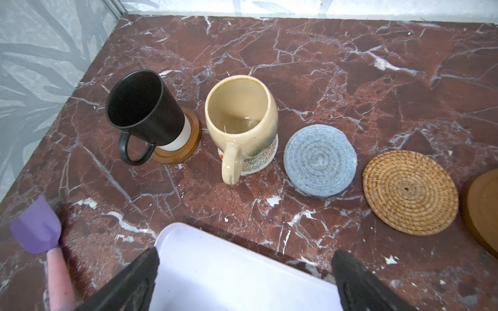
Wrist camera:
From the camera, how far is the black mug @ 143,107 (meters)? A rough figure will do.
0.29 meters.
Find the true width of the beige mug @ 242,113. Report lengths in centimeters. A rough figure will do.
9 centimeters.
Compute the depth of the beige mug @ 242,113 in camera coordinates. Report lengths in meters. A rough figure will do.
0.29 meters.
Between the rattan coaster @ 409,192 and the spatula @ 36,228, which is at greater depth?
The spatula.
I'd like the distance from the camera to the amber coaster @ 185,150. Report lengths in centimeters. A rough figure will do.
31 centimeters.
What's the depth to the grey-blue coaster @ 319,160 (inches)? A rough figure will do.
11 inches.
